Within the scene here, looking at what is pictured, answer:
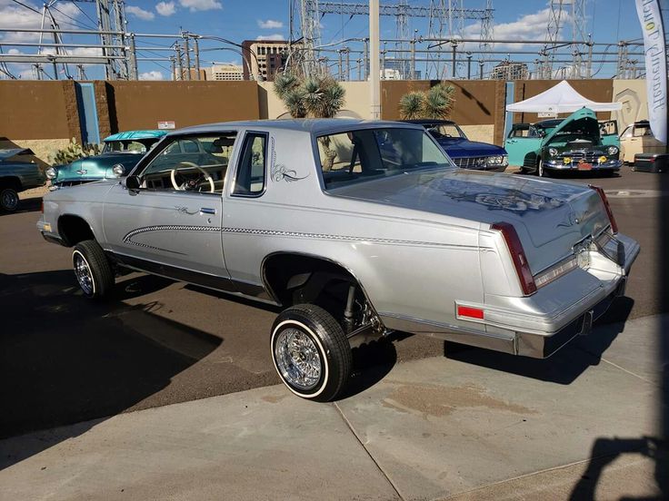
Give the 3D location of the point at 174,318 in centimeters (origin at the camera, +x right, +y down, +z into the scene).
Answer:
(-154, 66, 523)

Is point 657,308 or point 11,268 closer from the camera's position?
point 657,308

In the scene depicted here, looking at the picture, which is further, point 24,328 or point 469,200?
point 24,328

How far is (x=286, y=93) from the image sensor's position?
68.2ft

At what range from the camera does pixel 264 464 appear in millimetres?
2957

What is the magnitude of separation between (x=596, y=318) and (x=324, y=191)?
1896 mm

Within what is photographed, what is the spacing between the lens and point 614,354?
165 inches

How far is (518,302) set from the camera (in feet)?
9.28

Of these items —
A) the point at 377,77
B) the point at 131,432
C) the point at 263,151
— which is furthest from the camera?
the point at 377,77

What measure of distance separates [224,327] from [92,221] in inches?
71.0

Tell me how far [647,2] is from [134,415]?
15610 mm

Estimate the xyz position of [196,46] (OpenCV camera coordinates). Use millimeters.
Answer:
(-5761, -8536, 22609)

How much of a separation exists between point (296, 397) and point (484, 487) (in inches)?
56.6

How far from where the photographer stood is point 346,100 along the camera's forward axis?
2361 cm

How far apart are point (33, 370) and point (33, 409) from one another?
67 centimetres

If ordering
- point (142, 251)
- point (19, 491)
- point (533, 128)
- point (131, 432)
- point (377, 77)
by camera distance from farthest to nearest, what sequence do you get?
point (533, 128) → point (377, 77) → point (142, 251) → point (131, 432) → point (19, 491)

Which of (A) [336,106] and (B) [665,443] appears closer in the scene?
(B) [665,443]

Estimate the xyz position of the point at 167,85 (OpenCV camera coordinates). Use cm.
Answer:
(-642, -635, 2081)

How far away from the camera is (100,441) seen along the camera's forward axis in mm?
3213

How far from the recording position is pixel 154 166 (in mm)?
5734

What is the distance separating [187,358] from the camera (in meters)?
4.33

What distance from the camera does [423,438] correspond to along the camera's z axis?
10.3 ft

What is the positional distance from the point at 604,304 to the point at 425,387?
1.29 m
